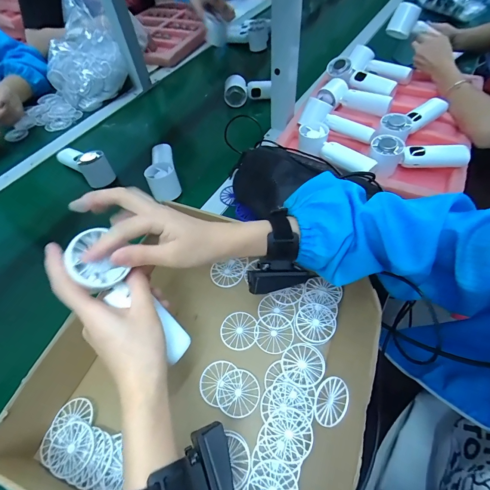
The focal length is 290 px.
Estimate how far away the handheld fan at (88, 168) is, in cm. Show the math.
Endpoints: (65, 148), (111, 184)
Actual size: about 11.9 cm
Size in pixels = sqrt((111 - 65)^2 + (184 - 148)^2) = 58 px
Distance = focal length * actual size / size in pixels = 290 * 11.9 / 58 = 59.5 cm
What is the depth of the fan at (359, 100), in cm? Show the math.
Endpoints: (322, 87), (389, 111)
Actual size: about 15.3 cm
Size in pixels = sqrt((389 - 322)^2 + (111 - 87)^2) = 71 px
Distance = focal length * actual size / size in pixels = 290 * 15.3 / 71 = 62.5 cm
